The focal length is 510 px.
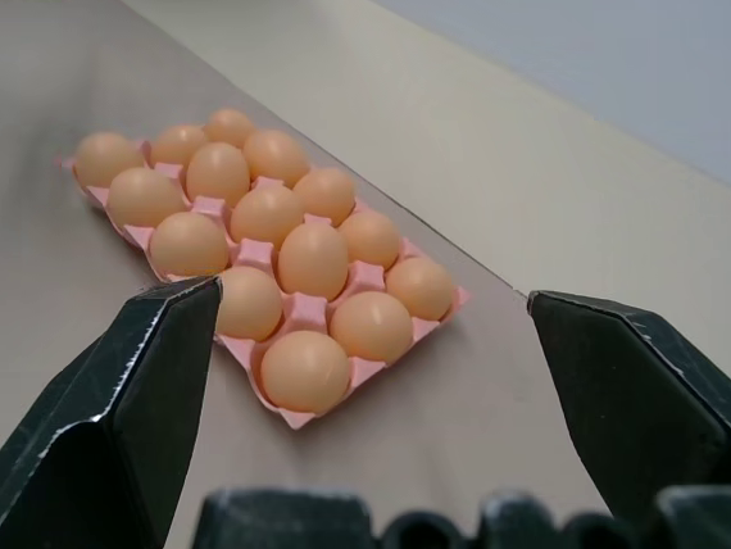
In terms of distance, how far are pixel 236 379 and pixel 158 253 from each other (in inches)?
3.01

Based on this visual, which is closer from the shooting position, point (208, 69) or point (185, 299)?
point (185, 299)

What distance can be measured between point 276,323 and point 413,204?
0.19m

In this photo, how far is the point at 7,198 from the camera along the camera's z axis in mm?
305

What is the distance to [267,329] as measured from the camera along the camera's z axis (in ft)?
0.80

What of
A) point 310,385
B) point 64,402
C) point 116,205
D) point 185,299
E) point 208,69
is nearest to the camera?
point 64,402

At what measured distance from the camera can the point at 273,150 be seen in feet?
1.11

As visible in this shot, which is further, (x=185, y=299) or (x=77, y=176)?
(x=77, y=176)

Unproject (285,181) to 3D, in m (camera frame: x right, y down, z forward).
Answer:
(-0.053, -0.062, 0.334)

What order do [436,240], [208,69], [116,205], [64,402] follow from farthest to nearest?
[208,69] → [436,240] → [116,205] → [64,402]

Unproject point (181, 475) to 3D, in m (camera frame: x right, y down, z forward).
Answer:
(-0.028, 0.030, 0.075)

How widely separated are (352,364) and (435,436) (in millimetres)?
56

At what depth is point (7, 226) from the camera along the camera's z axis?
0.951 ft

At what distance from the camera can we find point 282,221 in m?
0.29

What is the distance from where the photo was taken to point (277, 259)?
0.28 meters

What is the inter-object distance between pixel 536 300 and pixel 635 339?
3.1 cm

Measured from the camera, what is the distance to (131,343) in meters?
0.07

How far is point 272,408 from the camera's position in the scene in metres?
0.23

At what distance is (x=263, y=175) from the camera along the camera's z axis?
0.33 meters

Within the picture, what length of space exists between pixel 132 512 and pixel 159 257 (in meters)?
0.21

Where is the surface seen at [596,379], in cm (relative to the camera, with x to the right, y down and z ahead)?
(3.6, 1.6, 8.0)

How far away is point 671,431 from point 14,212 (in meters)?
0.35
